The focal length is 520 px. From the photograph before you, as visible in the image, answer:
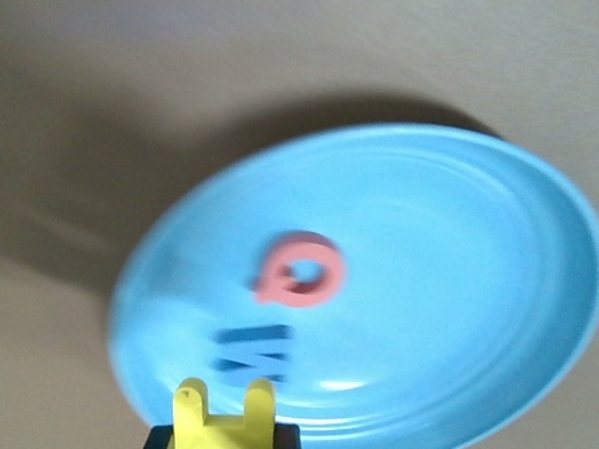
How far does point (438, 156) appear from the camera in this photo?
18.0 centimetres

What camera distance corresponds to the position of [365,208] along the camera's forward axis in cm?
19.3

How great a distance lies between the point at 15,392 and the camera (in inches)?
9.05

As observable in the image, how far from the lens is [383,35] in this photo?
164mm

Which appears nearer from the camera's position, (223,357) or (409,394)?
(223,357)

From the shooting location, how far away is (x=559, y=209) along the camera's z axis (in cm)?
19.1

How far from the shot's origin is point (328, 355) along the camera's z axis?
0.773 ft

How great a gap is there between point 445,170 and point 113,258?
127mm

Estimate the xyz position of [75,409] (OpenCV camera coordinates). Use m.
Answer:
(-0.110, 0.091, 0.242)

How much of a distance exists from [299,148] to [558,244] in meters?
0.115

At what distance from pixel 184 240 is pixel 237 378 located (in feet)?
0.268

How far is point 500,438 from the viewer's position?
0.302 m

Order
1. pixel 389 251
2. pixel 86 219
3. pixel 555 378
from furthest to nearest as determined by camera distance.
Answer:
1. pixel 555 378
2. pixel 389 251
3. pixel 86 219

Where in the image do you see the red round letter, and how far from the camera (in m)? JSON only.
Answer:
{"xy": [300, 270], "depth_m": 0.204}

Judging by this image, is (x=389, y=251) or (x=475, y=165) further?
(x=389, y=251)

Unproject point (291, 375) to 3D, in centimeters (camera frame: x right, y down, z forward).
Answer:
(-0.4, 7.1, 23.9)

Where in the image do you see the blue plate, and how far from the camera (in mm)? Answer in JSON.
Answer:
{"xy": [469, 272], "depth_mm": 218}

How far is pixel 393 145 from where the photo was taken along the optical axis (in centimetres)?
17.3

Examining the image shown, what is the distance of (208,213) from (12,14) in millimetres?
83
